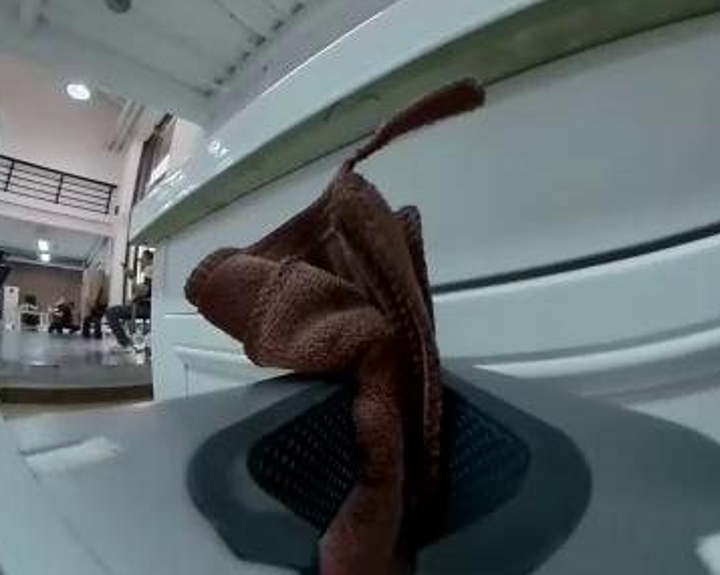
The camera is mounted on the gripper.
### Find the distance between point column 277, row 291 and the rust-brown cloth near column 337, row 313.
Approximately 0.021 m

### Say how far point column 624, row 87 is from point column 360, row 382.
Approximately 0.157 m

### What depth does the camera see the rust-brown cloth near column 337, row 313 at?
Approximately 0.096 m

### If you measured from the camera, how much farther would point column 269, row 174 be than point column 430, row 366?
Approximately 0.125 m

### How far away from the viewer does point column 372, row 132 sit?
Approximately 0.161 m

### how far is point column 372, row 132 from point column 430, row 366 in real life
Approximately 0.135 m

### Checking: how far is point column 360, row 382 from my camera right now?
Approximately 0.095 m

